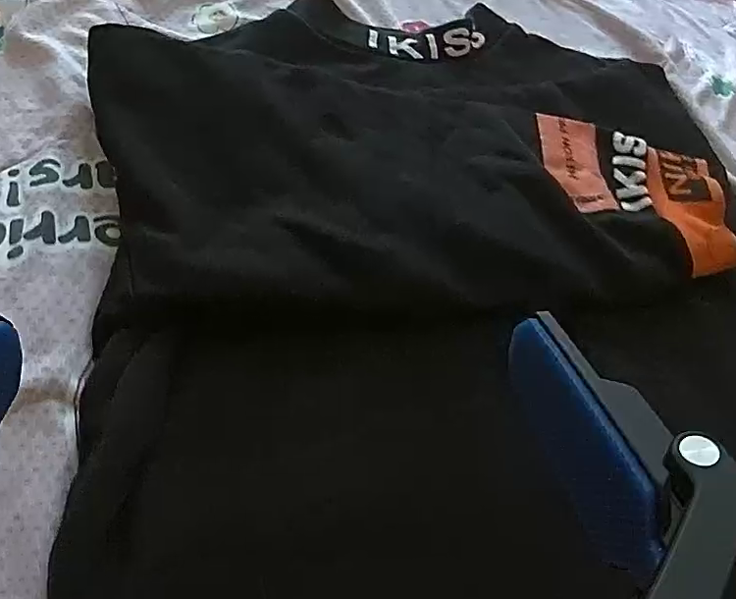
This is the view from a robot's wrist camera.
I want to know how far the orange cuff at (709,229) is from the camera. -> 31.3 cm.
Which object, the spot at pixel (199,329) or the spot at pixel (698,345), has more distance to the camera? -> The spot at pixel (698,345).
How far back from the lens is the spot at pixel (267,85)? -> 27.6 cm.
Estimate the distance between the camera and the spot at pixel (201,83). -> 26.1 cm.
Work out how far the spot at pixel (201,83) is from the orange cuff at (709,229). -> 29.2 cm.
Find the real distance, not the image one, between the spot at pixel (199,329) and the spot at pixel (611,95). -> 30.7 cm.
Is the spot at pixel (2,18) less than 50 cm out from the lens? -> Yes.
